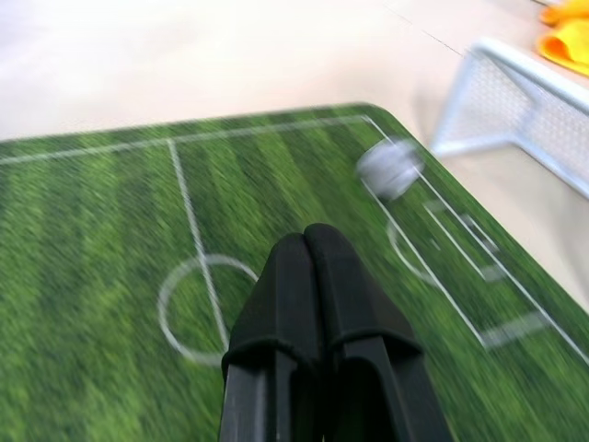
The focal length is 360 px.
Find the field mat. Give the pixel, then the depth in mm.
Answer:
(110, 239), 134 mm

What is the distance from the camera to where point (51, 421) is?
3.69 inches

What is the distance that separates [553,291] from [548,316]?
1.3cm

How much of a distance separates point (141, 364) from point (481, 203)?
0.521 feet

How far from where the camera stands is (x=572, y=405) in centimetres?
10.9

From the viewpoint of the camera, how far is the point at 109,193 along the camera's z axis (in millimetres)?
150

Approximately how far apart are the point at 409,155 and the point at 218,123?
3.86 inches

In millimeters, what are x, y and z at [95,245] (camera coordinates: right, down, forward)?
(-71, 9, 132)

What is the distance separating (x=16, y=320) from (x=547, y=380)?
167mm

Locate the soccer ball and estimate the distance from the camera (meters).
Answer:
(388, 168), 0.163 meters

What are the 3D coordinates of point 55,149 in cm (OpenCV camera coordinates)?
(-10.7, -3.3, 16.5)

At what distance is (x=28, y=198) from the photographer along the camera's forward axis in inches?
5.66

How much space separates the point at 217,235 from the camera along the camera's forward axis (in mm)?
140

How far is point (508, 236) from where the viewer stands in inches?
6.18

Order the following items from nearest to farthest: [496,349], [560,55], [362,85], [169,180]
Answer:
[496,349] < [169,180] < [362,85] < [560,55]

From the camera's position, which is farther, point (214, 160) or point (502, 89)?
point (502, 89)

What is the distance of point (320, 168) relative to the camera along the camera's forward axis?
174 millimetres

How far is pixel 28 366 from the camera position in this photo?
0.336 ft

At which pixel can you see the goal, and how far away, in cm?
[516, 101], 20.8 cm

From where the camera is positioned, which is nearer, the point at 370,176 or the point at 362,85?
the point at 370,176
